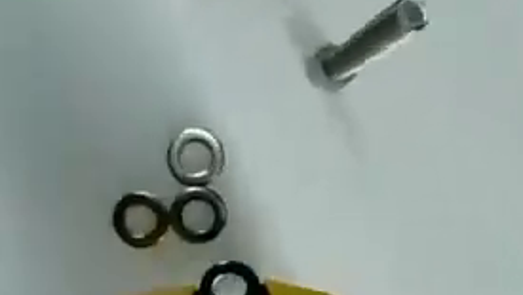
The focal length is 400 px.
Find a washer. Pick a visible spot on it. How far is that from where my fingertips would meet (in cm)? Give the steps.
Where the fingertips would meet: at (247, 273), depth ≈ 12.8 cm
Washer: at (193, 136), depth ≈ 13.8 cm
Ahead = object depth - fingertip depth = 13.8 - 12.8 = 1.0 cm
Right of the fingertips ≈ -1.8 cm
Down from the fingertips ≈ -4.6 cm
Total distance = √(ahead² + right² + down²) = √(1.0² + (-1.8)² + (-4.6)²) = 5.0 cm
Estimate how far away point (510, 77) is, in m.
0.147
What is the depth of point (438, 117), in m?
0.143
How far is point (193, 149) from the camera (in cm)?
13.8
